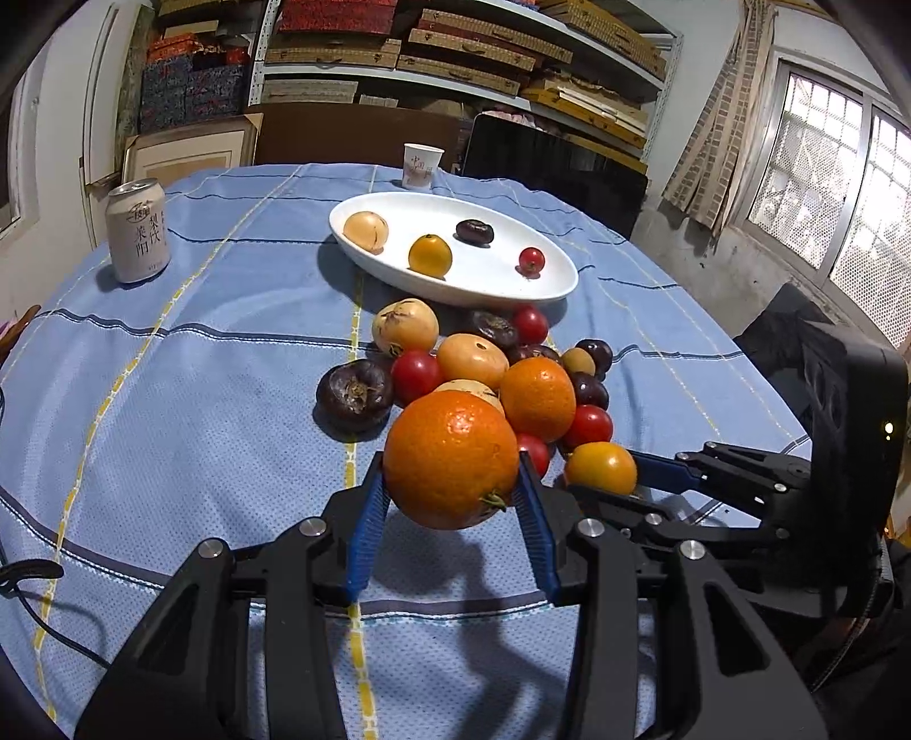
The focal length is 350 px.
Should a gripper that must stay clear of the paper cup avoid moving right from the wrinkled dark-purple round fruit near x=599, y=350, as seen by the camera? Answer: No.
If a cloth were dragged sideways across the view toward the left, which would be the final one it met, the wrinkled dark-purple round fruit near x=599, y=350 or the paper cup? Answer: The paper cup.
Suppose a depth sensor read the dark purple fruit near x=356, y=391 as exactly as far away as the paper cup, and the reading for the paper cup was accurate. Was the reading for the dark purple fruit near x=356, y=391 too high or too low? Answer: Too high.
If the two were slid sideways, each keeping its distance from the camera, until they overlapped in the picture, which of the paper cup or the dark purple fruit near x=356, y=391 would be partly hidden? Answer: The paper cup.
